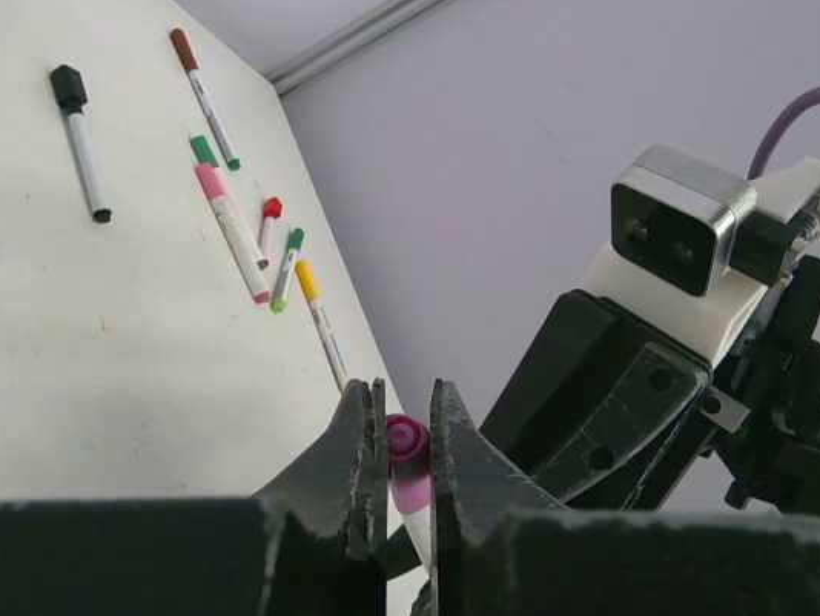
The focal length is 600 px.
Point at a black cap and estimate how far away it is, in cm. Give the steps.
Pixel: (65, 77)
Edges: (62, 65), (74, 111)
Apparent size = sqrt((74 - 62)^2 + (111 - 65)^2) = 48 px
True size: about 3.0 cm
Depth = focal length * true size / apparent size = 600 * 3.0 / 48 = 37.5 cm
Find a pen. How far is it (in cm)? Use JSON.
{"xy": [177, 37], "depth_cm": 54.5}
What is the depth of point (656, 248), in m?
0.213
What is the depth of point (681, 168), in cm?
20.1
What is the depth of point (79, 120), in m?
0.358
